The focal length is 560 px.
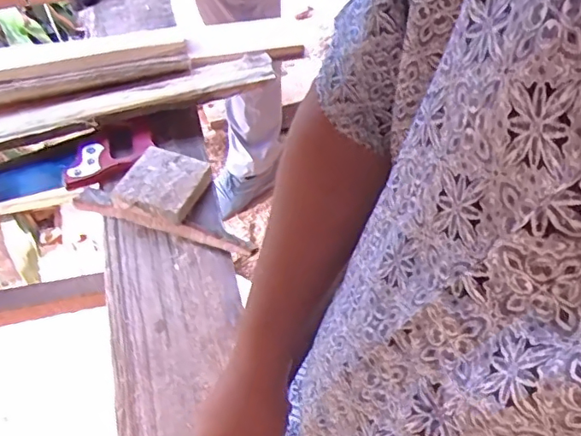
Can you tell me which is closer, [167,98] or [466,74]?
[466,74]

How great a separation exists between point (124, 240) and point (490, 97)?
23.51 inches

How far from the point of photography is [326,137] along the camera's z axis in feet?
1.299

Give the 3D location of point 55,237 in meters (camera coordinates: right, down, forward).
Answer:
(-0.803, 0.066, 1.912)

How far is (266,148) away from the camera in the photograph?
1488 mm

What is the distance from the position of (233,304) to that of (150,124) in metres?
0.301

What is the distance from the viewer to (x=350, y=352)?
30.3 centimetres

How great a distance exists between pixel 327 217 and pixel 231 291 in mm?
292

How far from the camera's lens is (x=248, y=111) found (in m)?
1.473

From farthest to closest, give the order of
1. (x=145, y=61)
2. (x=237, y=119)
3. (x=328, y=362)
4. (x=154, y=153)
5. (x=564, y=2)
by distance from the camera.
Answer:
(x=237, y=119) → (x=145, y=61) → (x=154, y=153) → (x=328, y=362) → (x=564, y=2)

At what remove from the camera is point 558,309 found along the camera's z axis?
0.603ft

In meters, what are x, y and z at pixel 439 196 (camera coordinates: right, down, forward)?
(0.064, -0.009, 0.241)

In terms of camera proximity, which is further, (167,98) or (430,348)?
(167,98)

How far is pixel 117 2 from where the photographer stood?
1.017 meters

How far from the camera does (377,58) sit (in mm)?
319

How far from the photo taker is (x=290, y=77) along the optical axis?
5.414 feet

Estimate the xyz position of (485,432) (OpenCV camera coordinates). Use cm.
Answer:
(7.1, 7.8, 20.5)

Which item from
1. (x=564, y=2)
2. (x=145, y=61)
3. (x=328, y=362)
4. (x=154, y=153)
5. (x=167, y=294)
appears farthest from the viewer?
(x=145, y=61)

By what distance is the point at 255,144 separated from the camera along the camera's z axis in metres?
1.505

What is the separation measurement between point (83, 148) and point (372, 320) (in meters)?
0.614

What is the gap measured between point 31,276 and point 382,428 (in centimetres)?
187.4

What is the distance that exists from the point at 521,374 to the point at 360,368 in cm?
10.6

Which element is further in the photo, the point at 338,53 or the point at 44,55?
the point at 44,55
